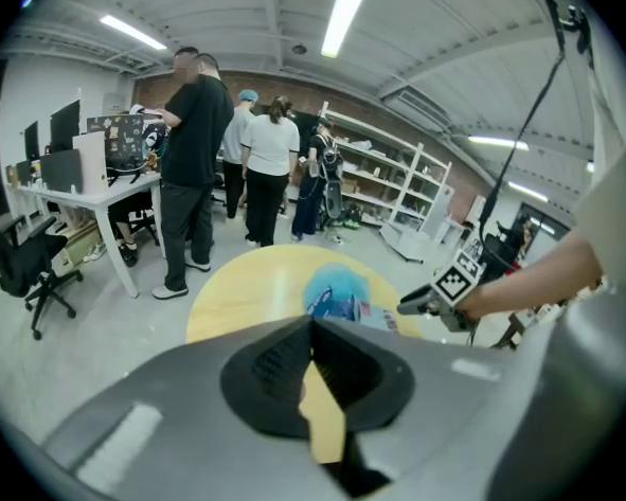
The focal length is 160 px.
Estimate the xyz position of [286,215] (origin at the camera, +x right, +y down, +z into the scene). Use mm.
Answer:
(-458, -604, 2686)

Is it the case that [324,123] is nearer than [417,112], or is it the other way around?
[324,123]

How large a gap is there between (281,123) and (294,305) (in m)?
1.412

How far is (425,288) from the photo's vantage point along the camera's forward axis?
0.350 m

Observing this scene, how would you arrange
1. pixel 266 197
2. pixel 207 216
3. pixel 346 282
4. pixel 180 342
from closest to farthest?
pixel 346 282, pixel 180 342, pixel 207 216, pixel 266 197

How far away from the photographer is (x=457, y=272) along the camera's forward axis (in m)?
0.234

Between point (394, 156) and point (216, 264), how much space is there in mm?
3915

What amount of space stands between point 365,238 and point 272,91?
3.365 meters

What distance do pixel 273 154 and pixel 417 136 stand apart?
379.0 centimetres

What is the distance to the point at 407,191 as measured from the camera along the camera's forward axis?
2969 millimetres

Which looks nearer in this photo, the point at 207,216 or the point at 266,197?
the point at 207,216

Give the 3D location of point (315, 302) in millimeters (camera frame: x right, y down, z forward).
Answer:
(5, 117, 352)

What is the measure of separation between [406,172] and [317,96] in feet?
7.902

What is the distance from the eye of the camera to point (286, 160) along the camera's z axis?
1.289m

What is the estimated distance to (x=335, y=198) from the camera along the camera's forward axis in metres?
1.809

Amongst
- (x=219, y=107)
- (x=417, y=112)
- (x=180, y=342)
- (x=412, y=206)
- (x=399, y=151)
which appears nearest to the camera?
(x=219, y=107)

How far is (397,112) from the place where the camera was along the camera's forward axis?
8.165 ft

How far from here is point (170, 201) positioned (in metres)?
0.700

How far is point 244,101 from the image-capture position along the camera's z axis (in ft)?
4.058

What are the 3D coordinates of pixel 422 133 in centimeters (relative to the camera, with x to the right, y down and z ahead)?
(266.6, -275.2, 283.4)

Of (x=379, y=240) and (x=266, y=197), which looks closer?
(x=266, y=197)

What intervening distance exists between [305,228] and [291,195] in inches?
57.18

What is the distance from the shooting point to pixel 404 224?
346.4 centimetres
